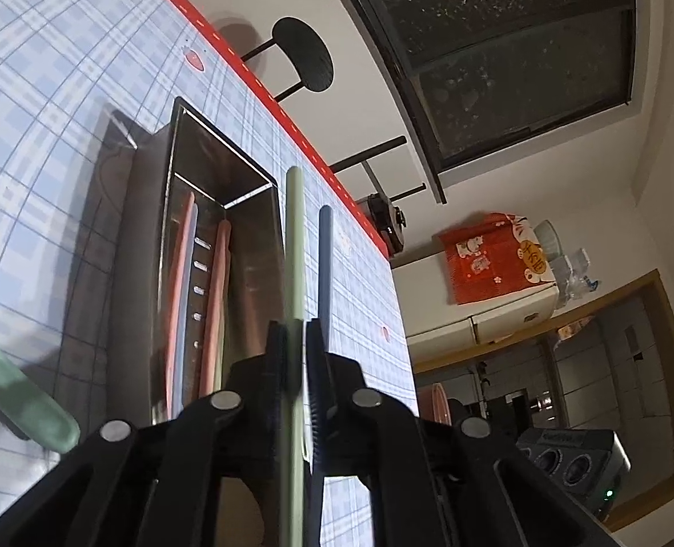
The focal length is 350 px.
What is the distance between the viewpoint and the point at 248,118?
0.320 m

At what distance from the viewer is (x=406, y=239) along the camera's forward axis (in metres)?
2.075

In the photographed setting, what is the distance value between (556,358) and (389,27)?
138.73 inches

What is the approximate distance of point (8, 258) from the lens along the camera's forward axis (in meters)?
0.086

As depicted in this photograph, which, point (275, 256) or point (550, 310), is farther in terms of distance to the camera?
point (550, 310)

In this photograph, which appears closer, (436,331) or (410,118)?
(410,118)

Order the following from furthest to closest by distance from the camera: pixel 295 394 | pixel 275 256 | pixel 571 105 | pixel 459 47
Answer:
pixel 571 105
pixel 459 47
pixel 275 256
pixel 295 394

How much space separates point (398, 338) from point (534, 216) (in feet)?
5.910

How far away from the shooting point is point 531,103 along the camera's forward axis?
1.434 metres

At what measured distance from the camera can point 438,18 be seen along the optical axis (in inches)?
40.77

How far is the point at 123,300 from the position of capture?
0.122 metres

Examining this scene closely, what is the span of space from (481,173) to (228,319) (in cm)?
177.5

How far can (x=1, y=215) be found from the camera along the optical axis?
0.085 m

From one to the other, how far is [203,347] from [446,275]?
72.71 inches

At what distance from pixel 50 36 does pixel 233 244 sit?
18.0cm

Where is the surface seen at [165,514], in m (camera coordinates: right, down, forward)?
(-0.026, 0.041, 0.043)

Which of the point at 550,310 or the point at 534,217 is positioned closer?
the point at 550,310

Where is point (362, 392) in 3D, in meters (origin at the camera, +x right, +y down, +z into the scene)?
(0.007, 0.029, 0.083)

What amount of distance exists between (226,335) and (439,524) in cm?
16.8

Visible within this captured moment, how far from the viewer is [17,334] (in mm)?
84

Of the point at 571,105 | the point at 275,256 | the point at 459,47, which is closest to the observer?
the point at 275,256

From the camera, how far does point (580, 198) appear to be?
73.59 inches

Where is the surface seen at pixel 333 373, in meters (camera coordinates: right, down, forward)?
(0.000, 0.027, 0.091)
